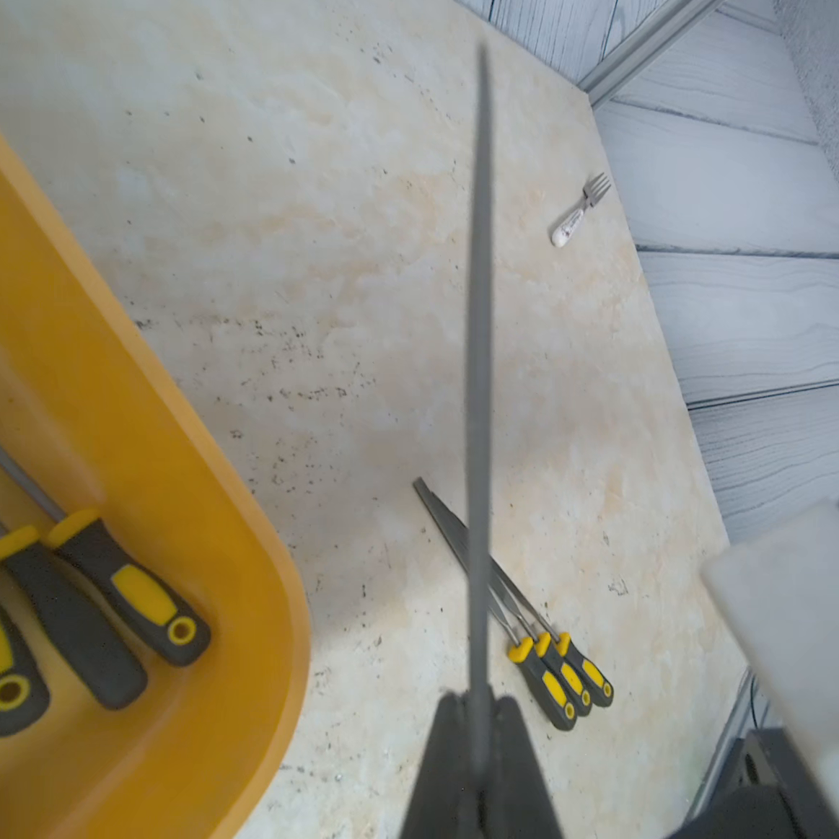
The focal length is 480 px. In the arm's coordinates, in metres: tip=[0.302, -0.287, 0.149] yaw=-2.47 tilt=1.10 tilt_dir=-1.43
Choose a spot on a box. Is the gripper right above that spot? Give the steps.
Box: pixel (174, 438)
Going straight down, the gripper lands at: (283, 681)
Error right in the image: about -0.043 m
Error up in the image: about 0.062 m
Image right, in the arm's axes = (cos(yaw), sin(yaw)) = (cos(-2.47), sin(-2.47)) = (-0.783, -0.622)
Image up, in the arm's axes = (-sin(yaw), cos(yaw)) = (0.622, -0.783)
Move = error right * image right + error up * image up = -0.043 * (-0.783, -0.622) + 0.062 * (0.622, -0.783) = (0.072, -0.022) m
Goal = tip + move = (0.302, -0.287) + (0.072, -0.022) = (0.374, -0.309) m
Distance to move = sqrt(0.072^2 + (-0.022)^2) = 0.075 m
Lined up (within 0.02 m)? 0.075 >= 0.02, so no
